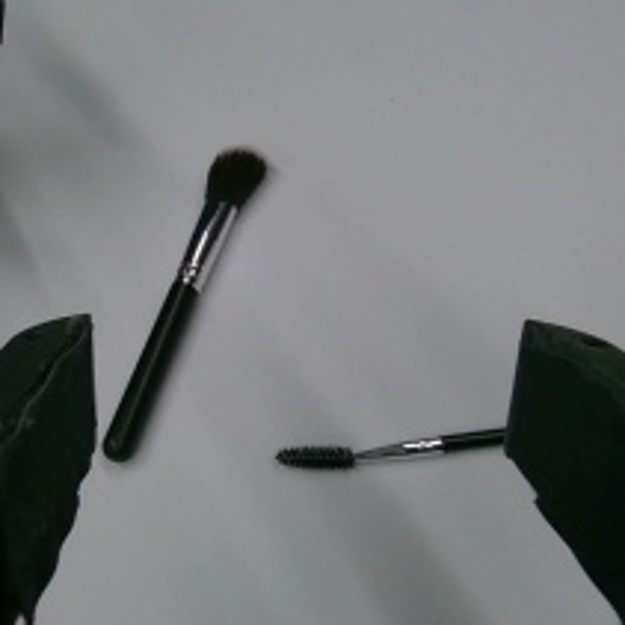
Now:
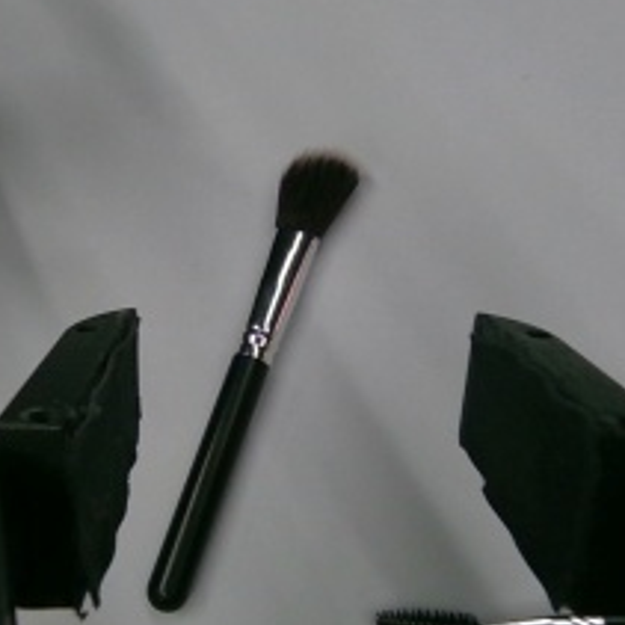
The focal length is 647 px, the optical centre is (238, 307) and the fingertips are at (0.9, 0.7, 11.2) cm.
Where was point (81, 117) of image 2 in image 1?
[61, 145]
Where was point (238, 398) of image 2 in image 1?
[172, 312]
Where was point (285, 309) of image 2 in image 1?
[211, 254]
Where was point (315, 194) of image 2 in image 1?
[233, 177]
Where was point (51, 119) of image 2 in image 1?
[39, 149]
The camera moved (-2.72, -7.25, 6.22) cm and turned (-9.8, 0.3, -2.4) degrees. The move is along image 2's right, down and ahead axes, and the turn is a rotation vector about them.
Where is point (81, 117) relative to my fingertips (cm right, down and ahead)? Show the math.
Match in image 1: (61, 145)
Lens distortion: small
Without the rotation = (61, 145) rotated by (9.8, -0.3, 2.4) degrees = (56, 12)
Shift in y = 12 − 117 = -105 px
Pixels from centre = 12 − 307 = -295 px
Depth = (focal length × move down − pixels from centre × move ahead) ÷ shift = (647 × (-7.25) − (-295) × 6.22) ÷ (-105) = (-4690.75 − (-1834.9)) ÷ (-105) = -2855.85 ÷ (-105) = 27.2 cm
Right of the camera ≈ -6.7 cm
Down from the camera ≈ -8.1 cm
Offset = (right, down, depth) − fingertips = (-6.7, -8.1, 27.2) − (0.9, 0.7, 11.2) = (-7.6, -8.8, 16.0) cm
Between the fingers? no
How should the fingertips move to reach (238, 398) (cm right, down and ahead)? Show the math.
Match in image 1: (172, 312)
Lens distortion: small
Without the rotation = (172, 312) rotated by (9.8, -0.3, 2.4) degrees = (170, 197)
Shift in y = 197 − 398 = -201 px
Pixels from centre = 197 − 307 = -110 px
Depth = (focal length × move down − pixels from centre × move ahead) ÷ shift = (647 × (-7.25) − (-110) × 6.22) ÷ (-201) = (-4690.75 − (-684.2)) ÷ (-201) = -4006.55 ÷ (-201) = 19.9 cm
Right of the camera = (x − centre x) × depth ÷ focal length = (238 − 238) × 19.9 ÷ 647 = 0.0 cm
Down from the camera = (y − centre y) × depth ÷ focal length = (398 − 307) × 19.9 ÷ 647 = 2.8 cm
Offset = (right, down, depth) − fingertips = (0.0, 2.8, 19.9) − (0.9, 0.7, 11.2) = (-0.9, 2.1, 8.7) cm
Between the fingers? no
